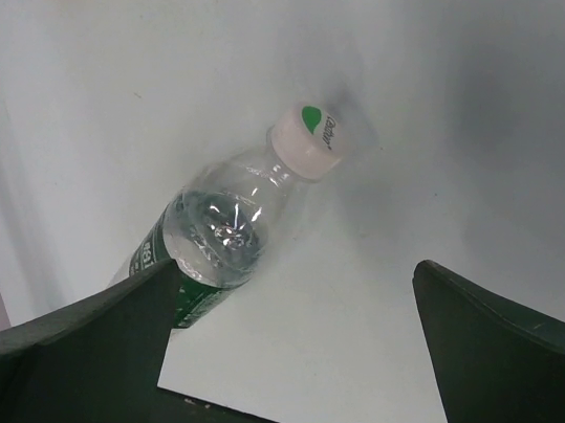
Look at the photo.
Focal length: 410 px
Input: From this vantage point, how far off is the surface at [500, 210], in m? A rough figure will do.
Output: 0.16 m.
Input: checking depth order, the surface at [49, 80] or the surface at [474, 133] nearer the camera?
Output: The surface at [474, 133] is closest.
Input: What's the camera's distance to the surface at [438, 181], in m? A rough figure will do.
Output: The camera is 0.18 m from the surface at [438, 181].
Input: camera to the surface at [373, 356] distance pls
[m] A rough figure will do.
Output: It's roughly 0.22 m from the lens.
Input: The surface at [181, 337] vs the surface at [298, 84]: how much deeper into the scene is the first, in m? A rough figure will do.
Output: Around 0.12 m, I think.
